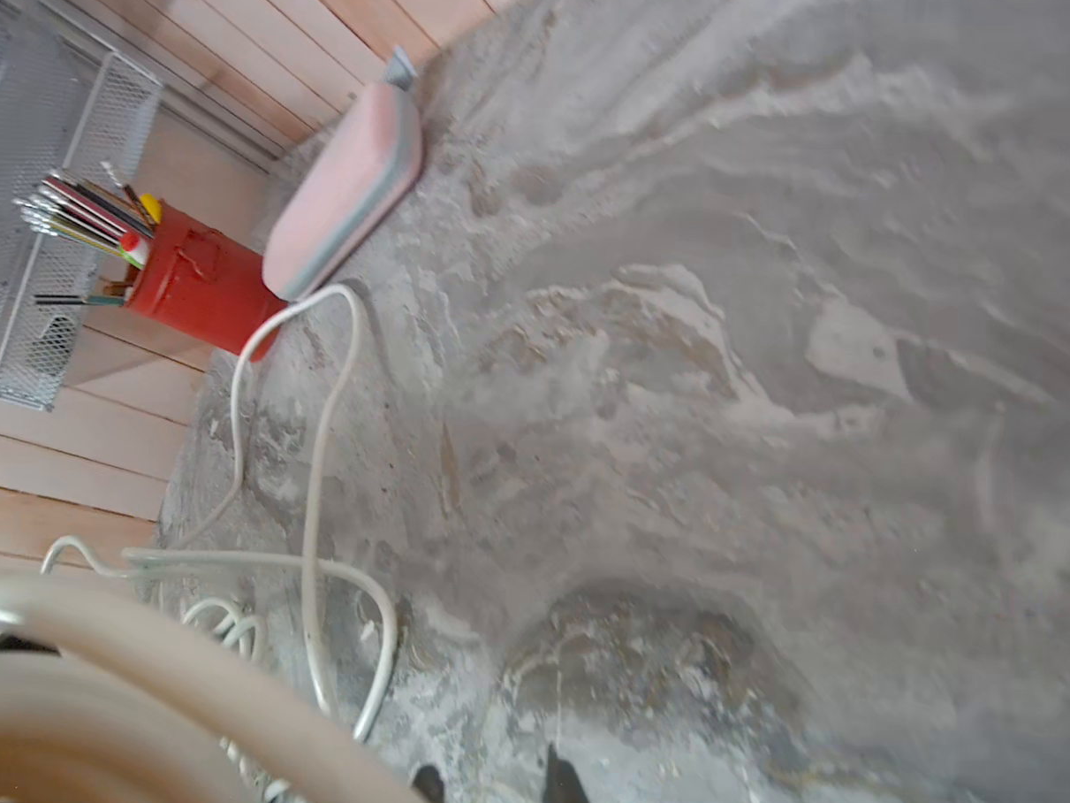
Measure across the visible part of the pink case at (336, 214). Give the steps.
Physical span ~ 17.3 cm
Edge pixels: (282, 298), (411, 99)
Span in pixels = sqrt((411 - 282)**2 + (298 - 99)**2) = 237 px
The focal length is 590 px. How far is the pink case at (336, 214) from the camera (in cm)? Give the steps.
Distance from the camera = focal length * physical span / span in pixels = 590 * 17.3 / 237 = 43.1 cm
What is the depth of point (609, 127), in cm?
28.6
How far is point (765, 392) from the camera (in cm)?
19.5
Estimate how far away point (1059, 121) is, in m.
0.15
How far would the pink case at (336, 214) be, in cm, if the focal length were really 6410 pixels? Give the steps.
Distance from the camera = focal length * physical span / span in pixels = 6410 * 17.3 / 237 = 467.9 cm
